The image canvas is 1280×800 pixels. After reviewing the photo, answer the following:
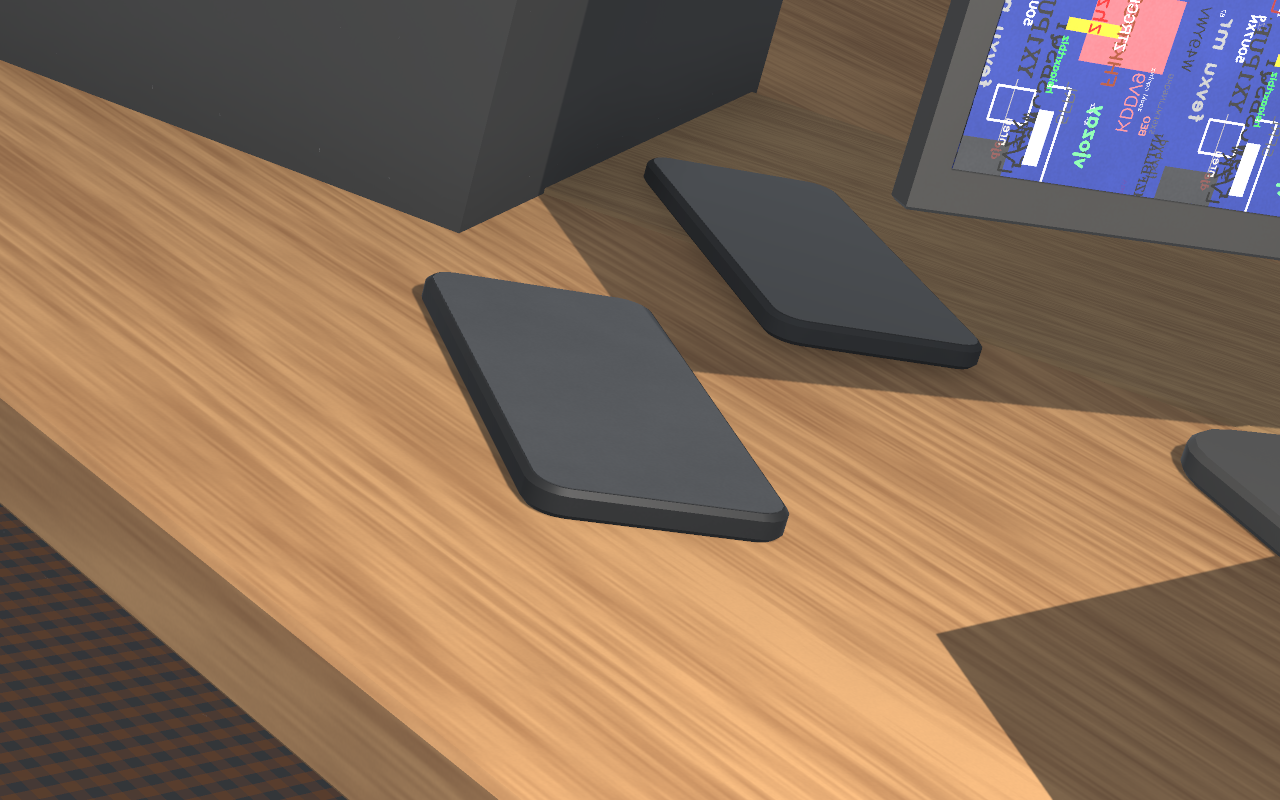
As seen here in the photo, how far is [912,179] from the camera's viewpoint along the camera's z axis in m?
0.631

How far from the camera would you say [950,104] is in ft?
2.049

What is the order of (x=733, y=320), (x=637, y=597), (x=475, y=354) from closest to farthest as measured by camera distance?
(x=637, y=597) → (x=475, y=354) → (x=733, y=320)

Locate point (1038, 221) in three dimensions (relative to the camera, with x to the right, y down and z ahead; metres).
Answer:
(0.097, -0.044, 0.648)

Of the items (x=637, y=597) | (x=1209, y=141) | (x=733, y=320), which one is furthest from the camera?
(x=733, y=320)

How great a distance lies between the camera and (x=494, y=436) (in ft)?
2.218

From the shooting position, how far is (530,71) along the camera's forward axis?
83.7 centimetres

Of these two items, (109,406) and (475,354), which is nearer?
(109,406)

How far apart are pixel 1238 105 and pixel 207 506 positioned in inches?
10.60

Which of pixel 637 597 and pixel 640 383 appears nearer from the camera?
pixel 637 597

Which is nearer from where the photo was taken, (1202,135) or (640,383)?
(1202,135)

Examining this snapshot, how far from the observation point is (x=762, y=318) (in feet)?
2.664

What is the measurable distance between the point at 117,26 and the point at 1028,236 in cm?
34.9

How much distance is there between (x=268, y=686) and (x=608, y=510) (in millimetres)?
113

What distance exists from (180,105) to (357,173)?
6.5 centimetres

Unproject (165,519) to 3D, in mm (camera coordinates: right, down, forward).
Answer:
(-106, 27, 591)

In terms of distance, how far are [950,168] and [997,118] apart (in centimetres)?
1.6

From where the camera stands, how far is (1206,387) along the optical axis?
877mm

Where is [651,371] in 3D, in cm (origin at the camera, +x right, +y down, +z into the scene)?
(0.3, -0.8, 73.5)

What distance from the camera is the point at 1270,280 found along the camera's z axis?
3.373 feet

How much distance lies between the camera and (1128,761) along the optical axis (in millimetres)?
603

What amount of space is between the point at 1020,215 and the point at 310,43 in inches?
10.94

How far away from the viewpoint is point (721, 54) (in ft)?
3.383
